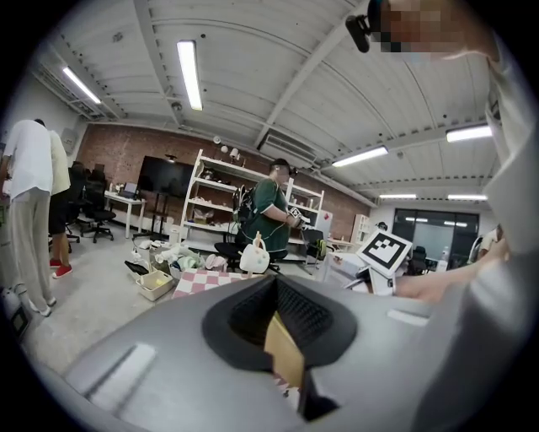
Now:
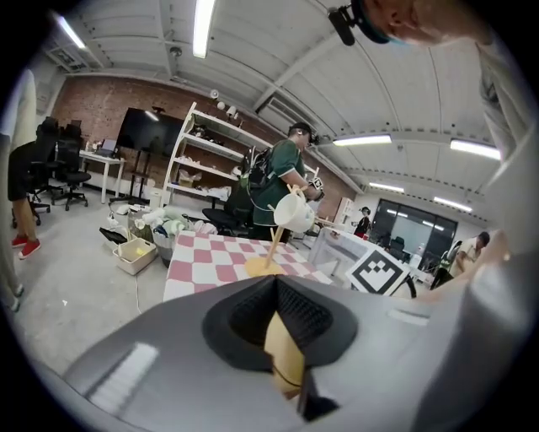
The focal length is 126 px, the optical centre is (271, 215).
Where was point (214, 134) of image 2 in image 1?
[222, 174]
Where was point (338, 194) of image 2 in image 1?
[350, 212]
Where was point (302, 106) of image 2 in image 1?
[296, 137]
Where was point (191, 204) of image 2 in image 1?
[206, 238]
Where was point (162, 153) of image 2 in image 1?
[179, 193]
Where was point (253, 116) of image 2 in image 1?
[255, 153]
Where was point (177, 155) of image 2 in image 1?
[191, 197]
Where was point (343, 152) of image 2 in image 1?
[345, 171]
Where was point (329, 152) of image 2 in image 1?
[333, 173]
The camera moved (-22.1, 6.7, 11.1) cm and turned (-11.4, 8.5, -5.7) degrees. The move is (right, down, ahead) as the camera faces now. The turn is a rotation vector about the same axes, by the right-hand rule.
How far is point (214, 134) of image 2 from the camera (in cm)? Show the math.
Same point in image 1: (222, 174)
Lens distortion: too large to triangulate
Estimated depth: about 224.2 cm
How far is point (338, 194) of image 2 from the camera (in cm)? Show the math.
Same point in image 1: (350, 212)
Lens distortion: too large to triangulate
Estimated depth: about 477.9 cm
